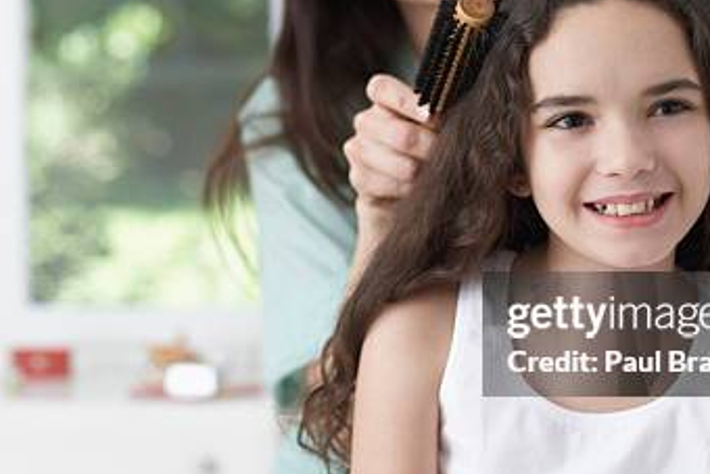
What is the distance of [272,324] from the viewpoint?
4.76 feet

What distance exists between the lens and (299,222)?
145 centimetres

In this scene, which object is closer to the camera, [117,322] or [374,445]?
[374,445]

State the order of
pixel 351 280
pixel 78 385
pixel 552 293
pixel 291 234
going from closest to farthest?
pixel 552 293 < pixel 351 280 < pixel 291 234 < pixel 78 385

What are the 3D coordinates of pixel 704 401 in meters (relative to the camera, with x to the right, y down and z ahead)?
(0.23, 0.11, 1.00)

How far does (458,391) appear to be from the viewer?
1.05 meters

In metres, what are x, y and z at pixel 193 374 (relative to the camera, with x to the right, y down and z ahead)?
(-0.24, 0.21, 2.34)

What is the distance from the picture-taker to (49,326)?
2.69m

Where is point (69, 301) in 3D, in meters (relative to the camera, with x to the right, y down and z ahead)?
(-0.50, 0.11, 2.71)

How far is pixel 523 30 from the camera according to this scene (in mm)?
995

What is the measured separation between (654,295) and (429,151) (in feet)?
0.64

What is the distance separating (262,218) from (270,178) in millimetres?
39

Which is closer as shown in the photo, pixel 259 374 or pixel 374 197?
pixel 374 197

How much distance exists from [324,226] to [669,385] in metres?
0.51

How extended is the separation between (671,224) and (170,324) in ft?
5.84

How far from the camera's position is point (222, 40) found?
266cm

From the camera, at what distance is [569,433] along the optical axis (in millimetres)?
1011

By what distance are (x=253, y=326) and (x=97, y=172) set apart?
1.28 feet

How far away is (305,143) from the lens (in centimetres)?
146

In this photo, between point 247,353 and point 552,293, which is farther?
point 247,353

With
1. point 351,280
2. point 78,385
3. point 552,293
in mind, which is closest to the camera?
point 552,293

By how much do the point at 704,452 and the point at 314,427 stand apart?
308 mm

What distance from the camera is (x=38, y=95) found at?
2.67 metres
